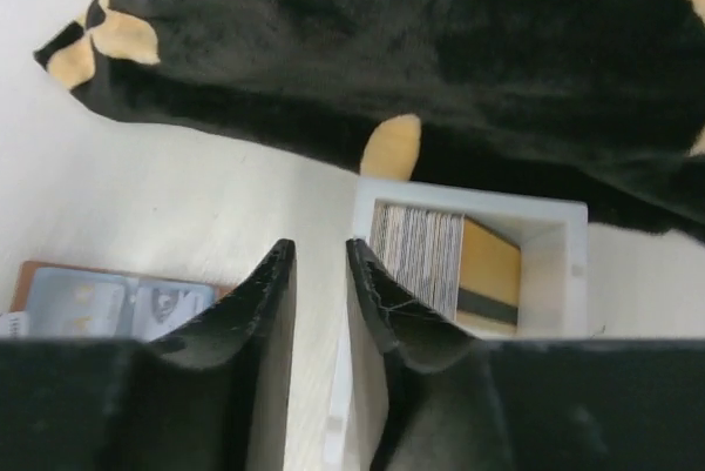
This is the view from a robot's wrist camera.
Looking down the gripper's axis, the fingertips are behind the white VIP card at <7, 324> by 0.02 meters.
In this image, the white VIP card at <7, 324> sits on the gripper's left.
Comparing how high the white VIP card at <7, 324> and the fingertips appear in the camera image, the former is lower.
